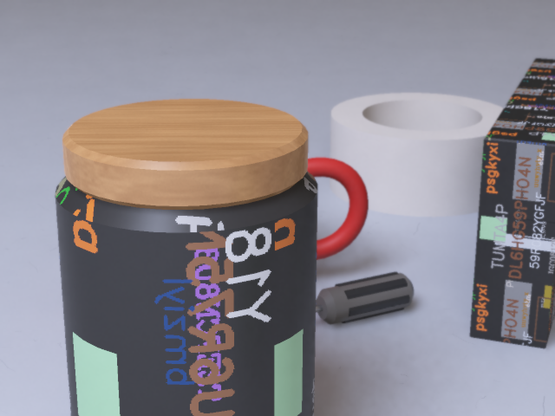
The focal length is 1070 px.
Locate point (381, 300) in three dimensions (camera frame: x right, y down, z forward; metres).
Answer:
(0.049, 0.044, 0.505)

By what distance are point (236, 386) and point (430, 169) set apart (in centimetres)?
32.6

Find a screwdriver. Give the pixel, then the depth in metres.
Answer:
(364, 298), 0.501 metres

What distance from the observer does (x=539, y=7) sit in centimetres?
137.0

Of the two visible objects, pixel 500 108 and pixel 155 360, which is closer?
pixel 155 360

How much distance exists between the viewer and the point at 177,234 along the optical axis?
12.31 inches

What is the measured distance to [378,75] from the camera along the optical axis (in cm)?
99.8

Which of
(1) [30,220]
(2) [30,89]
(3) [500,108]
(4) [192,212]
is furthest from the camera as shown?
(2) [30,89]

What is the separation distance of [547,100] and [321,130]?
315 mm

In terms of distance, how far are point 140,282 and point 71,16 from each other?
3.384 ft

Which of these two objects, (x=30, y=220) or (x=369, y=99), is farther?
(x=369, y=99)

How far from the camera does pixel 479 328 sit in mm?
489

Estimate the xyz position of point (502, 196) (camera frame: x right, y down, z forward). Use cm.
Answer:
(9.8, -0.5, 46.5)

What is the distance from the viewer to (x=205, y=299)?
32.0cm

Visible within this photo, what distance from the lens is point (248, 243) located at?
0.319 metres

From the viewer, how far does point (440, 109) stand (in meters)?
0.715

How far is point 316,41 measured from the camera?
115.4 cm

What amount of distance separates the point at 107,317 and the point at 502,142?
0.206m
